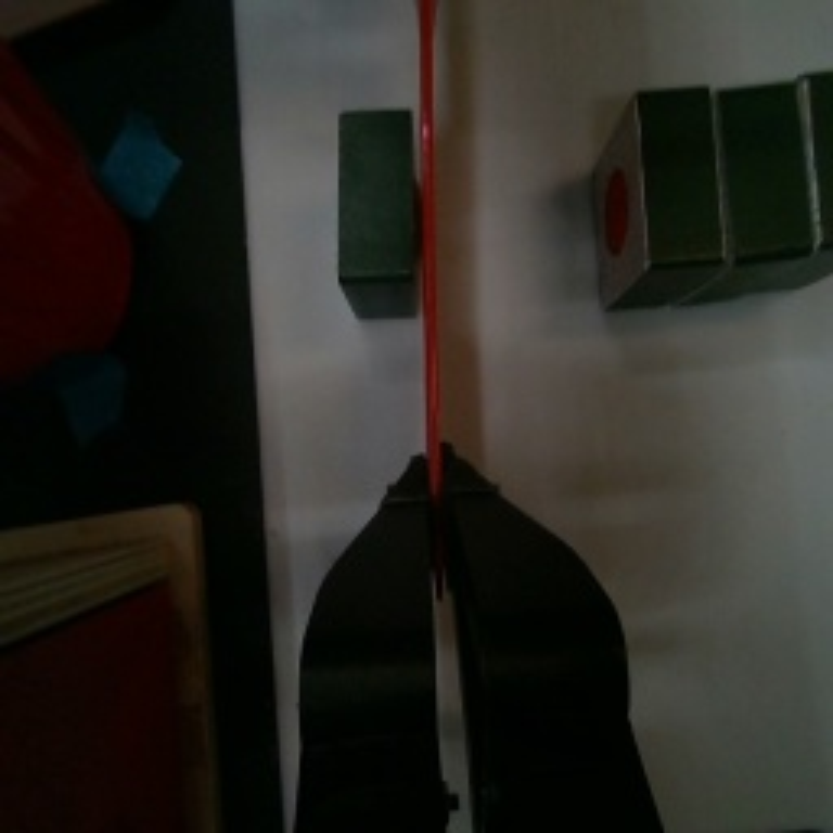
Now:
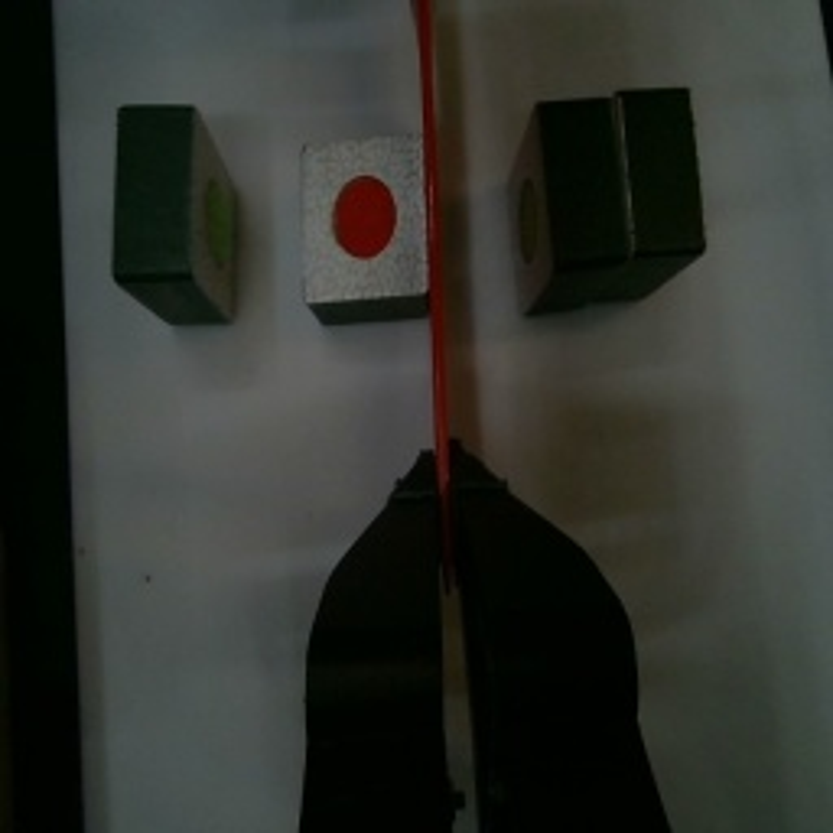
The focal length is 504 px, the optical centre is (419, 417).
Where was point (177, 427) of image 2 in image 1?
[374, 426]
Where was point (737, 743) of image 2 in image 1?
out of view
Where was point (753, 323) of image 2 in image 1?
out of view
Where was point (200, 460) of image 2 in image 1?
[394, 456]
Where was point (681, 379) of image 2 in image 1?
out of view
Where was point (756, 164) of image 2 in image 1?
out of view
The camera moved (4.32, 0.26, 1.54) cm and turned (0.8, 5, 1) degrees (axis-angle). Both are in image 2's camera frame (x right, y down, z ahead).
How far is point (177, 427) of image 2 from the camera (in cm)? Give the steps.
In image 1: (374, 426)
Lens distortion: small
With the camera's turn undone = (374, 426) rotated by (-0.8, -5, -1) degrees = (329, 434)
Shift in x = 329 - 177 = 152 px
Pixels from centre = 329 - 419 = -90 px
Depth = (focal length * move right - pixels from centre * move ahead) / shift = (504 * 4.32 - (-90) * 1.54) / 152 = (2177.28 - (-138.6)) / 152 = 2315.88 / 152 = 15.2 cm
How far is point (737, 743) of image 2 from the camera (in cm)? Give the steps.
In image 1: out of view, so can't triangulate
Depth by eye ≈ 14.8 cm
